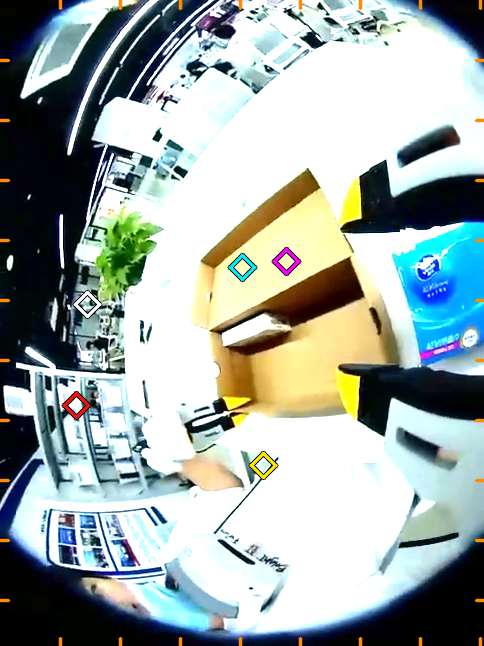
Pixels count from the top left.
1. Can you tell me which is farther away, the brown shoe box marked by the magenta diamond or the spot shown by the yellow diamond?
The spot shown by the yellow diamond.
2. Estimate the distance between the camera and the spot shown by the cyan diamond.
379 millimeters.
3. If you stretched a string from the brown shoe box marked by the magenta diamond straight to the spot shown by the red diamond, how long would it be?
2656 millimeters.
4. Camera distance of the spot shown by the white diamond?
4568 millimeters.
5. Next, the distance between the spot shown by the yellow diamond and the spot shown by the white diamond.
6020 millimeters.
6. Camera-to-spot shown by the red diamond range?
1623 millimeters.
